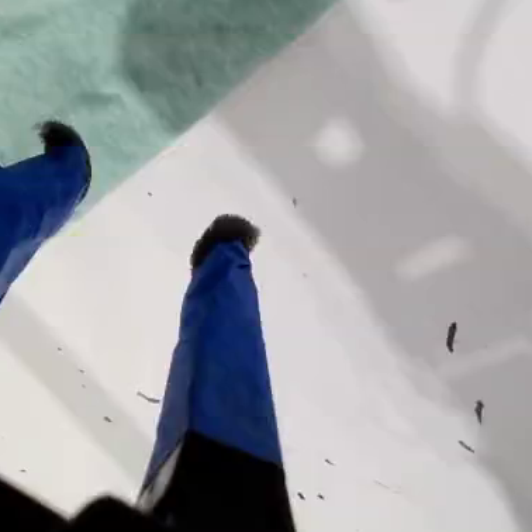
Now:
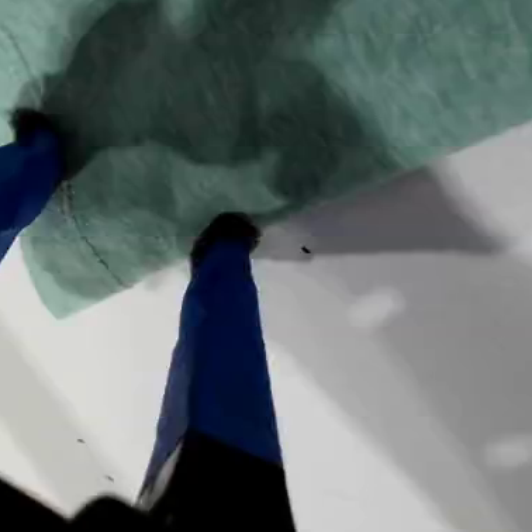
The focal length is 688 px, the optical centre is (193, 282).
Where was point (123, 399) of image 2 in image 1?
[86, 302]
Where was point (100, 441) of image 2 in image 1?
[77, 339]
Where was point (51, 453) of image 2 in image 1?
[48, 360]
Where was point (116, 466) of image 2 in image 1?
[89, 356]
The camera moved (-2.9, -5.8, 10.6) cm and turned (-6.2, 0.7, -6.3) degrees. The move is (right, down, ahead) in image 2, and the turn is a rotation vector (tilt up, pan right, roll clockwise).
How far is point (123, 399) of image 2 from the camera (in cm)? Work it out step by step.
Same point in image 1: (86, 302)
Lens distortion: small
Corrected for the turn = (86, 302) rotated by (6.2, -0.7, 6.3) degrees = (80, 215)
Disparity in y = 215 - 399 = -184 px
Pixels from centre = 215 - 282 = -67 px
Depth = (focal length * move down - pixels from centre * move ahead) / disparity = (688 * (-5.8) - (-67) * 10.6) / (-184) = (-3990.4 - (-710.2)) / (-184) = -3280.2 / (-184) = 17.8 cm
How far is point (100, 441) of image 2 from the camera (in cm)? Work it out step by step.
Same point in image 1: (77, 339)
Lens distortion: small
Corrected for the turn = (77, 339) rotated by (6.2, -0.7, 6.3) degrees = (67, 251)
Disparity in y = 251 - 441 = -190 px
Pixels from centre = 251 - 282 = -31 px
Depth = (focal length * move down - pixels from centre * move ahead) / disparity = (688 * (-5.8) - (-31) * 10.6) / (-190) = (-3990.4 - (-328.6)) / (-190) = -3661.8 / (-190) = 19.3 cm
